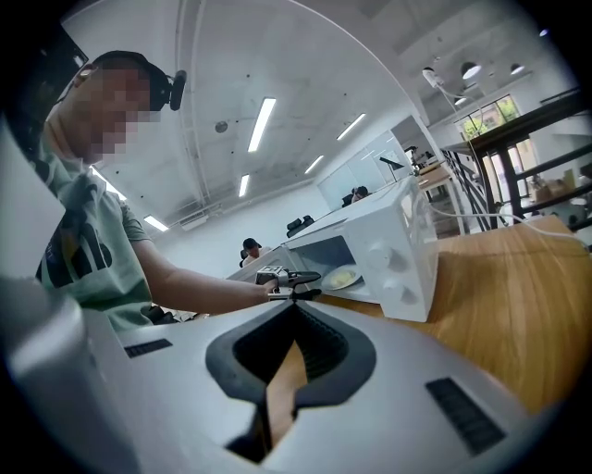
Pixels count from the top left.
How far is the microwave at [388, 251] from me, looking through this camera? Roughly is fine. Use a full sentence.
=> The z-distance from the camera to the microwave at [388, 251] is 0.2m.
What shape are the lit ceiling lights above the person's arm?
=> Long, thin rectangles
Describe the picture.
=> A fisheye view past a gripper shows a person in a cap reaching toward an open white microwave on a wooden table in a bright indoor room.
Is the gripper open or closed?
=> The gripper looks closed, with its tips together.
